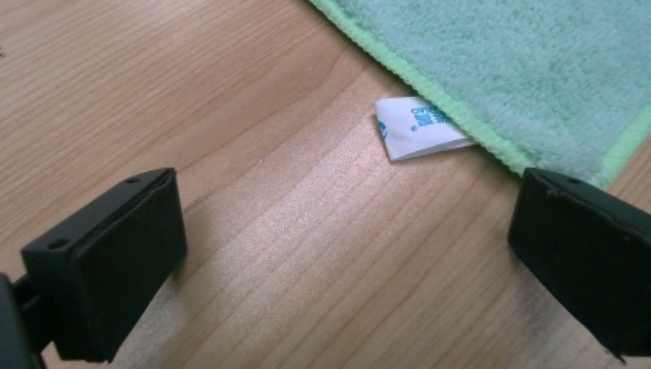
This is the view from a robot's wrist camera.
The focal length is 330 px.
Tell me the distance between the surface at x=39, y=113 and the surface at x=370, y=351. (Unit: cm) 13.0 centimeters
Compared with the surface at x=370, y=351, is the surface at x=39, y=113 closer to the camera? no
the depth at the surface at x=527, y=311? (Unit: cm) 9.1 centimeters
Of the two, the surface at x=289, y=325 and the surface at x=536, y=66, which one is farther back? the surface at x=536, y=66
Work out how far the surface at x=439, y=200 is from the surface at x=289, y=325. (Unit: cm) 5.7 centimeters
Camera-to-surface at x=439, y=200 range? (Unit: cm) 10.2 centimeters
